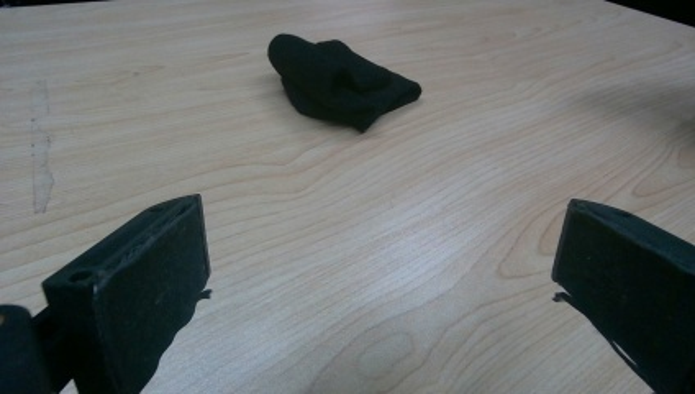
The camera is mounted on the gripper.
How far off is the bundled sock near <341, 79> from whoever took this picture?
0.228 metres.
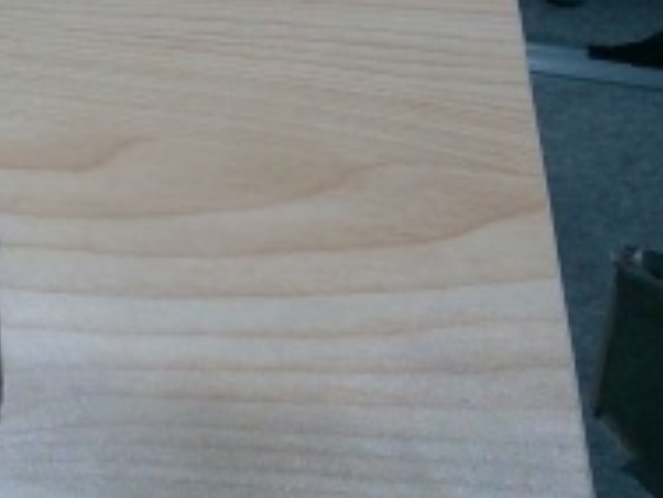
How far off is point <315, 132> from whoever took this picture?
0.183 metres.
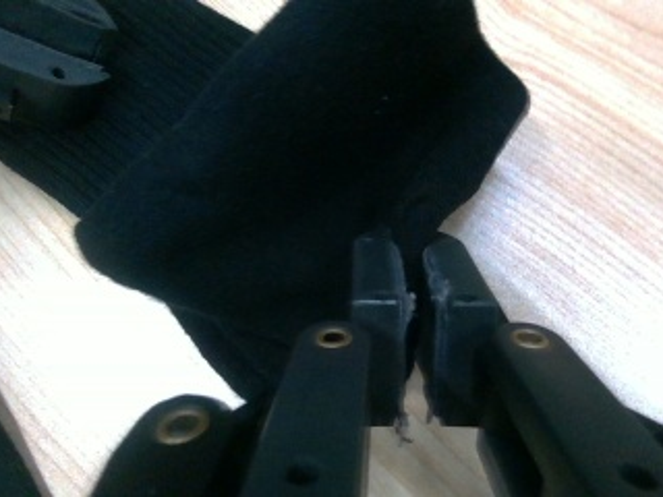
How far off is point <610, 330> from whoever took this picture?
0.105 metres.
